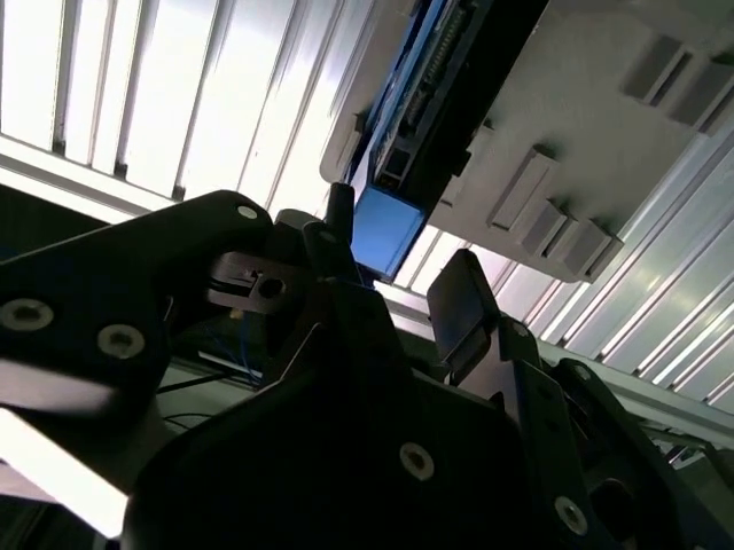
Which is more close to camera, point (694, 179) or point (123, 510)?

Point (123, 510), I think.

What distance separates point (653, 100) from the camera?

9.9 inches or so.

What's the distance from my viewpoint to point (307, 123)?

Its depth is about 11.2 inches.

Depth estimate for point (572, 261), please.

I'd estimate 12.1 inches.

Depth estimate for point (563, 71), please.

The camera is 10.2 inches from point (563, 71).

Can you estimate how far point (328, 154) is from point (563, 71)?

It comes to 5.8 inches.

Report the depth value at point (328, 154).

I'd estimate 11.3 inches.

